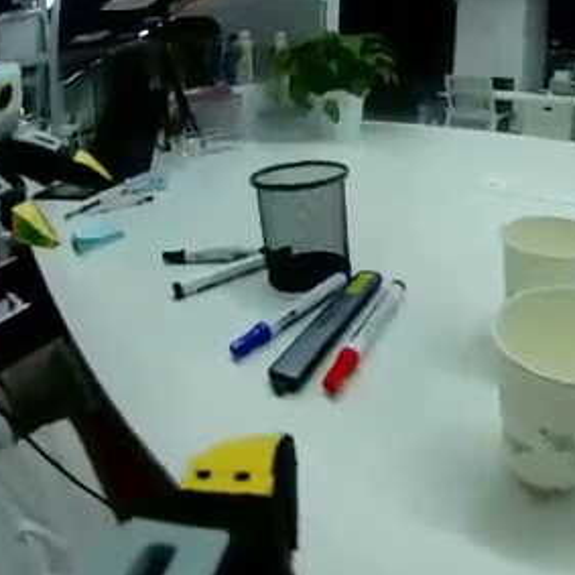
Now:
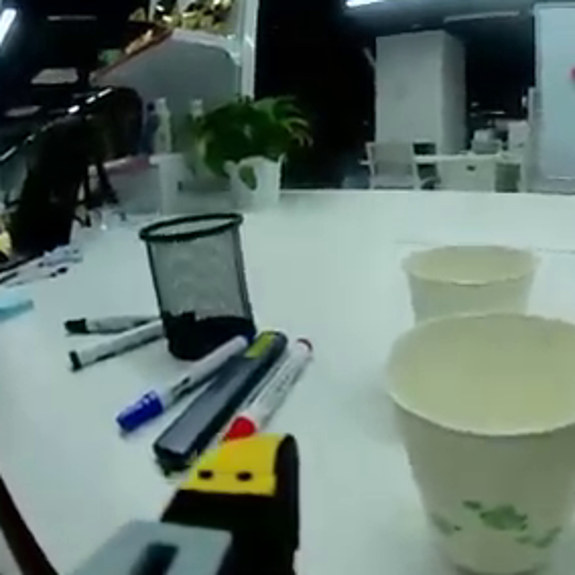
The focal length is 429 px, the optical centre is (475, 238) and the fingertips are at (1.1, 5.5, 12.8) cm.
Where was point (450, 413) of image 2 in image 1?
[529, 359]
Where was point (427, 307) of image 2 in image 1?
[517, 273]
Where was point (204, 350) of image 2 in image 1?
[307, 284]
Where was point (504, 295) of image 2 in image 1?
out of view
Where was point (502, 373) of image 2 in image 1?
[573, 334]
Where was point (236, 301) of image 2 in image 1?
[338, 242]
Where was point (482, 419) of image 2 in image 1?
[553, 367]
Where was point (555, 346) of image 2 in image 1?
out of view
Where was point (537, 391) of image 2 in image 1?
out of view
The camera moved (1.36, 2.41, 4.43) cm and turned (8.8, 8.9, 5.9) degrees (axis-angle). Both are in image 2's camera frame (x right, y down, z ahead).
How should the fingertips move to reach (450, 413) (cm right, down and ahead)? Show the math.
Match in image 1: (529, 359)
Lens distortion: too large to triangulate
Estimated depth ≈ 14.9 cm
Right of the camera ≈ -0.9 cm
Down from the camera ≈ 6.5 cm
From the fingertips = (right, down, depth) − fingertips = (-0.9, 6.5, 14.9) − (1.1, 5.5, 12.8) = (-2.0, 1.0, 2.1) cm
Between the fingers? no
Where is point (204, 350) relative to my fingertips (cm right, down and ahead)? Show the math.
Match in image 1: (307, 284)
Lens distortion: too large to triangulate
Estimated depth ≈ 26.7 cm
Right of the camera ≈ -20.3 cm
Down from the camera ≈ 8.4 cm
From the fingertips = (right, down, depth) − fingertips = (-20.3, 8.4, 26.7) − (1.1, 5.5, 12.8) = (-21.4, 2.9, 13.9) cm
Between the fingers? no
